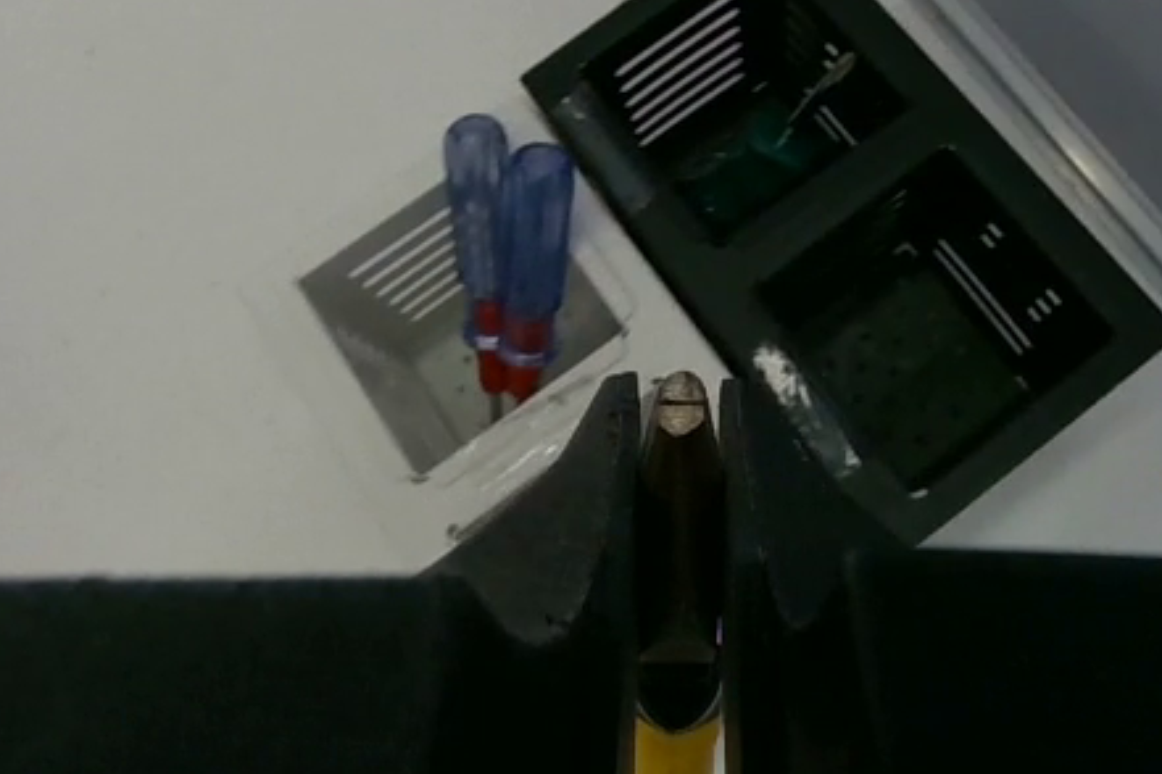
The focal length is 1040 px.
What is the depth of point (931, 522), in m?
0.285
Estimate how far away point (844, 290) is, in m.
0.402
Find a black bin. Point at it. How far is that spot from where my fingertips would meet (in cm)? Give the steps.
Where the fingertips would meet: pixel (673, 409), depth ≈ 14.9 cm
Black bin: pixel (831, 196), depth ≈ 31.1 cm
Ahead = object depth − fingertip depth = 31.1 − 14.9 = 16.2 cm
Right of the fingertips ≈ 4.5 cm
Down from the fingertips ≈ -3.8 cm
Distance = √(ahead² + right² + down²) = √(16.2² + 4.5² + (-3.8)²) = 17.2 cm
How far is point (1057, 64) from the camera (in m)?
0.479
